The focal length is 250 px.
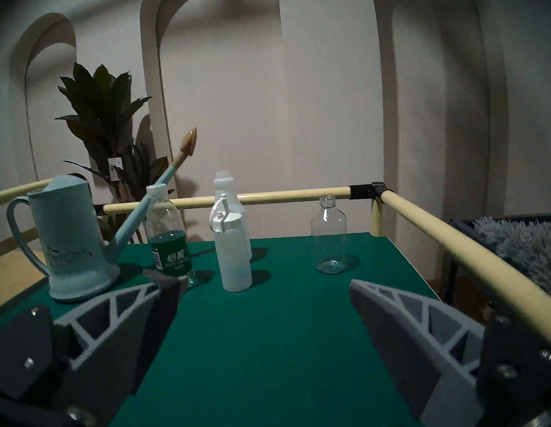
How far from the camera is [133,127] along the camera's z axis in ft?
4.519

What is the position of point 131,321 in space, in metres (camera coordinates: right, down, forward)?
(-0.044, 0.033, 0.071)

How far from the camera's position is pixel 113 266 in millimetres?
463

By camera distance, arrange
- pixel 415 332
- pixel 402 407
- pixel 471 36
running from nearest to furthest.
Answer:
pixel 415 332 → pixel 402 407 → pixel 471 36

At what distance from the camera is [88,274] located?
1.330 ft

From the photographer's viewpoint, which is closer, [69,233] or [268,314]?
[268,314]

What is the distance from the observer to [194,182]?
164.4 centimetres

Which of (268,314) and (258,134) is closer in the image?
(268,314)

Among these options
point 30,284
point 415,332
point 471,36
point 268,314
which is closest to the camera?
point 415,332

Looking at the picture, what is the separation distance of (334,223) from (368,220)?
1125 mm

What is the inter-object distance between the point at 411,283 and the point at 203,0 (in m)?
1.845

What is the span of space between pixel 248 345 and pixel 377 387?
15.1 cm

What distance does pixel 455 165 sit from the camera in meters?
1.481

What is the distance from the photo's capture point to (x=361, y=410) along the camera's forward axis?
20.0cm

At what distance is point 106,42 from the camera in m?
1.242

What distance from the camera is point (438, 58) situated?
1.329m

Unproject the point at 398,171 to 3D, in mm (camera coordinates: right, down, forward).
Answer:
(774, -263, 1528)

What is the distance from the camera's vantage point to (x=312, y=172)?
1.383 metres

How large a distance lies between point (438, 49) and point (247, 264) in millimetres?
1761

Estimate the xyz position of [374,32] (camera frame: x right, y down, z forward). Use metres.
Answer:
(0.520, -0.936, 1.160)

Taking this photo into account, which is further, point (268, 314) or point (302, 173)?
point (302, 173)

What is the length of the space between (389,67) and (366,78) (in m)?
0.308

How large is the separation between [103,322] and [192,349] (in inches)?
10.25
